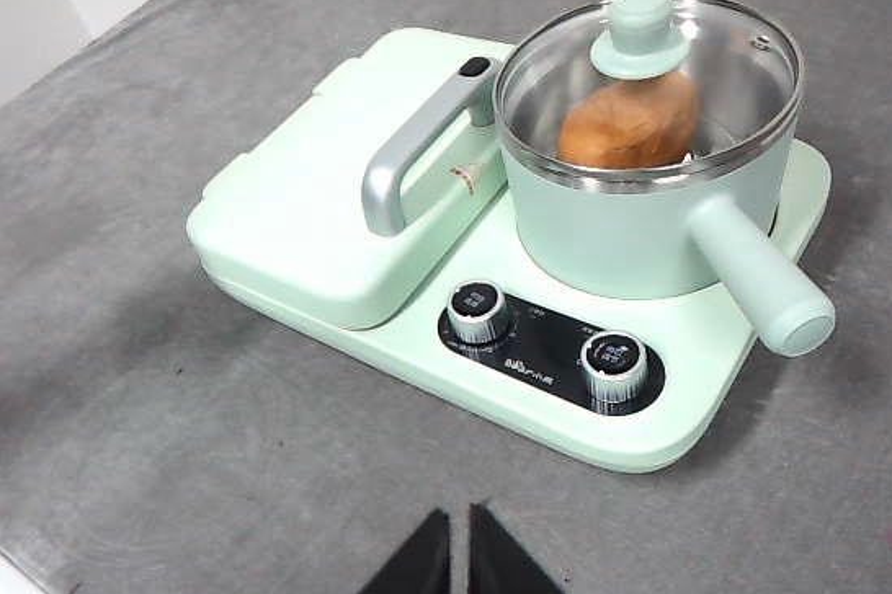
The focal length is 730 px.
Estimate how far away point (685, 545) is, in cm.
38.2
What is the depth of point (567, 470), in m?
0.420
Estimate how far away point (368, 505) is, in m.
0.431
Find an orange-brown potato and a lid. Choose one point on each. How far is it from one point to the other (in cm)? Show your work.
Orange-brown potato: at (633, 123), depth ≈ 38.1 cm
Lid: at (739, 56), depth ≈ 39.4 cm
Gap across the image ≈ 7.1 cm
Depth gap = 39.4 - 38.1 = 1.3 cm
Total distance = √(gap across the image² + depth gap²) = √(7.1² + 1.3²) = 7.2 cm
